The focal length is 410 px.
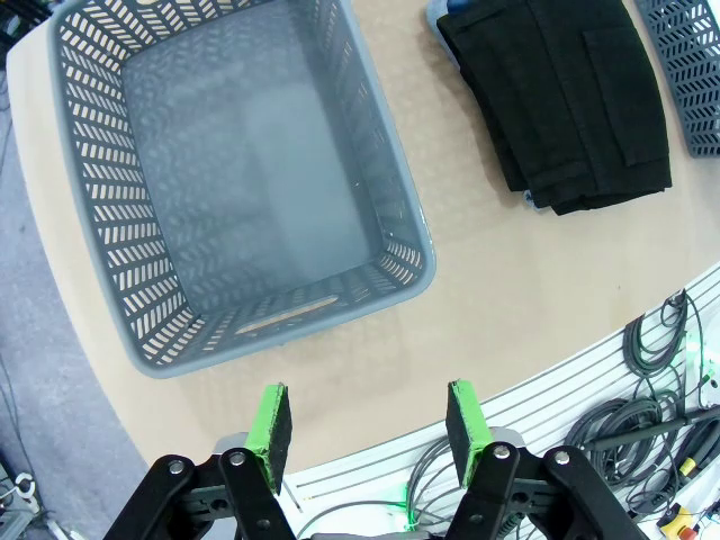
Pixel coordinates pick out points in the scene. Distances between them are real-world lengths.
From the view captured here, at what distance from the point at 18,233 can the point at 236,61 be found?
4.461 ft

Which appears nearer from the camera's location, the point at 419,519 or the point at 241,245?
the point at 241,245

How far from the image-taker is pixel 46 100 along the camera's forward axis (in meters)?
0.32

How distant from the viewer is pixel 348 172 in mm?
369

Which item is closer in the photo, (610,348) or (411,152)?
(411,152)

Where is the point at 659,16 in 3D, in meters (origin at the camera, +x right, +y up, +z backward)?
(0.391, 0.332, -0.342)

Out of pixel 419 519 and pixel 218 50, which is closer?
pixel 218 50

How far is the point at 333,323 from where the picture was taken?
260 mm

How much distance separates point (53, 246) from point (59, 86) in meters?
0.20

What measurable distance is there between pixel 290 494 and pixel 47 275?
3.917 feet

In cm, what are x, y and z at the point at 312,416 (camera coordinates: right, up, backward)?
(-4.8, -15.0, -40.4)

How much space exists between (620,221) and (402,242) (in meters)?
0.30

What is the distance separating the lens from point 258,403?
1.301 ft

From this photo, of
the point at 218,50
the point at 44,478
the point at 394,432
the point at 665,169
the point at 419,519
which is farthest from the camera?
the point at 44,478

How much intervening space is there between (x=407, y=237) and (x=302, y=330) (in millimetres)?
99

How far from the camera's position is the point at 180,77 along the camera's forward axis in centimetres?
33.8

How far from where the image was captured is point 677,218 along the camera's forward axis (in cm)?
41.8

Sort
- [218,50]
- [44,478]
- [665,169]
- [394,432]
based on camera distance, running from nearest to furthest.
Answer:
[665,169] → [218,50] → [394,432] → [44,478]

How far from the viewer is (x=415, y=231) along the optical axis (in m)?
0.26

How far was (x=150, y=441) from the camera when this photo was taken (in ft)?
1.29

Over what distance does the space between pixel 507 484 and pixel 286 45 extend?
38.7 cm

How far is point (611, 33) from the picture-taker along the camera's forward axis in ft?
0.87

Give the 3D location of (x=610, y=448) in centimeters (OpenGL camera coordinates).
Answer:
(45.7, -31.9, -58.9)
